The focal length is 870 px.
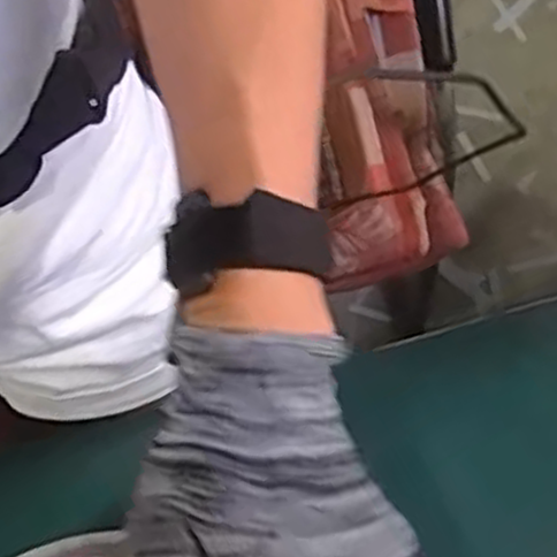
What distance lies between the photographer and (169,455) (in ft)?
0.885

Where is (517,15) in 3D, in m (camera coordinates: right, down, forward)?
(0.401, -0.442, 1.417)

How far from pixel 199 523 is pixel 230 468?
0.018 m

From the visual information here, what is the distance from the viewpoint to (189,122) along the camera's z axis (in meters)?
0.307

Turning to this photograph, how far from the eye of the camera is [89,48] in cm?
40.1

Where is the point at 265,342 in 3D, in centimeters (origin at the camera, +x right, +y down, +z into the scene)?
(-0.4, 2.0, 27.7)

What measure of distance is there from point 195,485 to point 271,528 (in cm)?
2.6

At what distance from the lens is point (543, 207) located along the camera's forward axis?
1.313 metres

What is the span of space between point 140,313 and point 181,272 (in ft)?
0.699

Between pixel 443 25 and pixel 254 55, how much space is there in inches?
18.41

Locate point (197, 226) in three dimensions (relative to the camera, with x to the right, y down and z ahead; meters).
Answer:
(-0.026, -0.017, 0.292)

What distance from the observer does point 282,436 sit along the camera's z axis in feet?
0.893

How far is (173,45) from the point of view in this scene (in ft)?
1.022

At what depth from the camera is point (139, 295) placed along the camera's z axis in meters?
0.498

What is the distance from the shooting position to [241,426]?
270mm

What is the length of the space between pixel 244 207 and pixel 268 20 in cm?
6.9

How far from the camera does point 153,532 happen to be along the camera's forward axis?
253 mm
